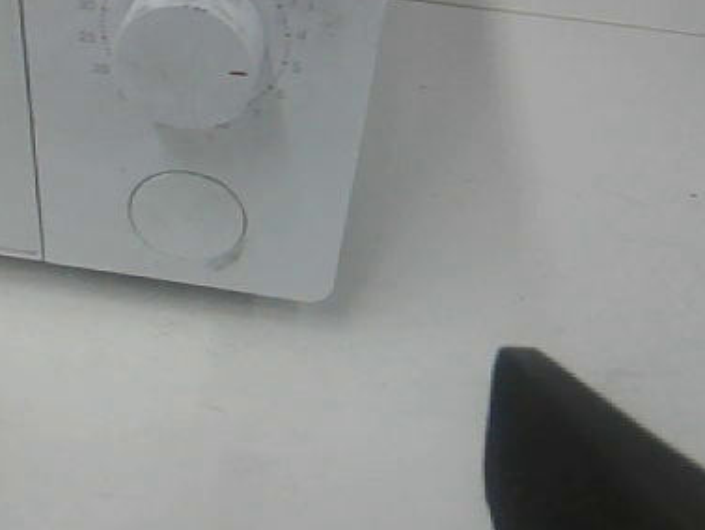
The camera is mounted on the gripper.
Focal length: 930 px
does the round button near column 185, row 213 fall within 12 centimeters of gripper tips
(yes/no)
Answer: no
